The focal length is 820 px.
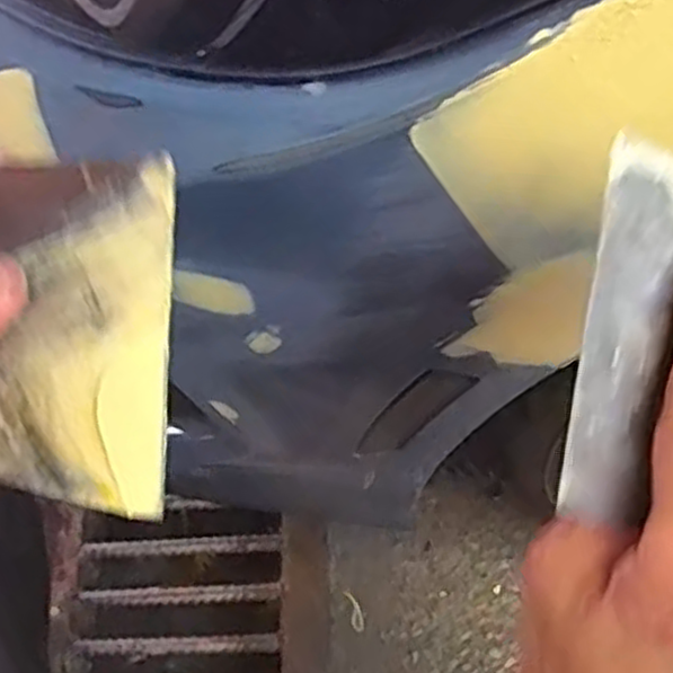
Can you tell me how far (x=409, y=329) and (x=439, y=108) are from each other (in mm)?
131

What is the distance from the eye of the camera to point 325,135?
0.954 ft

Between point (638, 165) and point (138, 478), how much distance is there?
0.184 meters

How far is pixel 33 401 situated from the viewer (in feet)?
0.872

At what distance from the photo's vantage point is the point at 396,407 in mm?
457

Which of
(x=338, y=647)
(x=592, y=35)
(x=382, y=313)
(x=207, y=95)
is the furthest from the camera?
(x=338, y=647)

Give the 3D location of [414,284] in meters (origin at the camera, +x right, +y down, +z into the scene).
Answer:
(0.033, -0.022, 0.347)

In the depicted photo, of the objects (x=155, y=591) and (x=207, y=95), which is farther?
(x=155, y=591)

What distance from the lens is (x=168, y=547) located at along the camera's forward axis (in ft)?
2.868

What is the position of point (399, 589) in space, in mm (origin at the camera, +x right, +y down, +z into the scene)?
(65, 261, 839)

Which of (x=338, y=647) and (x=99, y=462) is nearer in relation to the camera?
(x=99, y=462)

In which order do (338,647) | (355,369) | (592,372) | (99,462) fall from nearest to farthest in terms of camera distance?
(592,372) < (99,462) < (355,369) < (338,647)

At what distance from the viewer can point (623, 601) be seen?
0.216 metres

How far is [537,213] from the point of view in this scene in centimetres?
30.0

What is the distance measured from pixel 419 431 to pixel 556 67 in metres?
0.272

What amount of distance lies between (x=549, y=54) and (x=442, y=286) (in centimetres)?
11.8

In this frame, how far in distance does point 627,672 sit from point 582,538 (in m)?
0.038

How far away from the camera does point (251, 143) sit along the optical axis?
0.305m

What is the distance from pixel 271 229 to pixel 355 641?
0.601 metres

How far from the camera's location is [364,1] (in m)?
0.270

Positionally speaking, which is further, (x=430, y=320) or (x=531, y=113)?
(x=430, y=320)

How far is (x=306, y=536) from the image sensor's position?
0.865 meters

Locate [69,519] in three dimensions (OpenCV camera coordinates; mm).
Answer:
(-296, 202, 904)
